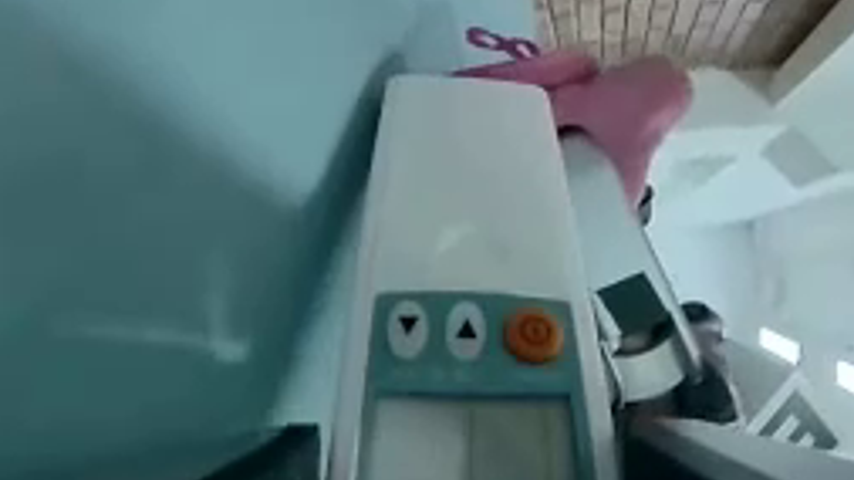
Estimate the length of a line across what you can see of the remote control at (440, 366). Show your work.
Physical span ~ 5.0 cm
Edges: (342, 366), (602, 366)
Span in pixels = 602 - 342 = 260 px
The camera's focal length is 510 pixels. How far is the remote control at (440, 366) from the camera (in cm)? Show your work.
Depth = focal length * physical span / span in pixels = 510 * 5.0 / 260 = 9.8 cm
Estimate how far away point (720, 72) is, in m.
1.505
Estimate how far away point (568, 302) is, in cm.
10.1
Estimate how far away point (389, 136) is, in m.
0.120
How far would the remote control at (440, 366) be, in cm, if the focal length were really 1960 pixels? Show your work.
Depth = focal length * physical span / span in pixels = 1960 * 5.0 / 260 = 37.7 cm
